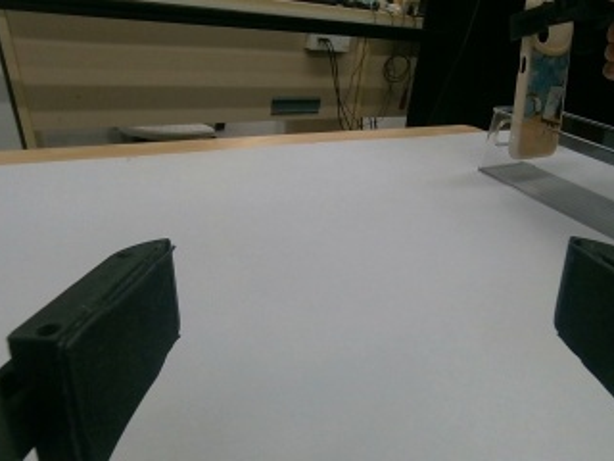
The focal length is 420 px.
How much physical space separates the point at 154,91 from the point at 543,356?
141.4 cm

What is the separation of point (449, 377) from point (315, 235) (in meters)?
0.148

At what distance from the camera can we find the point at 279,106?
1607 millimetres

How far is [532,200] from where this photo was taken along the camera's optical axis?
1.401 feet

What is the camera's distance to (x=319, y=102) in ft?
5.494

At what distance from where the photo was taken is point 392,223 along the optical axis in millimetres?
350

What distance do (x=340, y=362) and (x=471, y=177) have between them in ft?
1.095

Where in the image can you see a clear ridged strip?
[586, 206]

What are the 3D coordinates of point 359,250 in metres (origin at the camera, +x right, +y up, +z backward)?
(0.039, -0.015, -0.308)

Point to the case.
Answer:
(536, 87)

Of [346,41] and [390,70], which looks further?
[390,70]

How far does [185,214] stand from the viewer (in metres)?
0.330

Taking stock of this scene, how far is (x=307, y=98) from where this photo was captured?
164.2 cm

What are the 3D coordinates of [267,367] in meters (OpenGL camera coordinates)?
(-0.019, -0.067, -0.204)

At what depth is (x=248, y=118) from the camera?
157.7 cm

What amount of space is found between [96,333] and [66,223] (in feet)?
0.893

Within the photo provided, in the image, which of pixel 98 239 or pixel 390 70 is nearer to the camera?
pixel 98 239

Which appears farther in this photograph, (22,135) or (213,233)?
(22,135)

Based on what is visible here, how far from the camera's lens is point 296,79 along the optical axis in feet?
5.179
